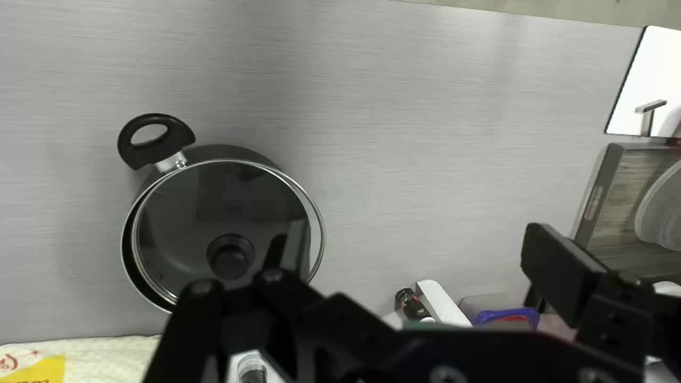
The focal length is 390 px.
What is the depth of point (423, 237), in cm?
75.4
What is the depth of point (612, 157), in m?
0.80
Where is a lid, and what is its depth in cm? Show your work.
Location: (221, 237)
Endpoints: (132, 240), (306, 212)
Span in pixels = sqrt((306 - 132)^2 + (240 - 212)^2) = 176 px
Real span: about 22.6 cm
Distance = focal length * real span / span in pixels = 390 * 22.6 / 176 = 50.1 cm
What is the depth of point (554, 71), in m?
0.69
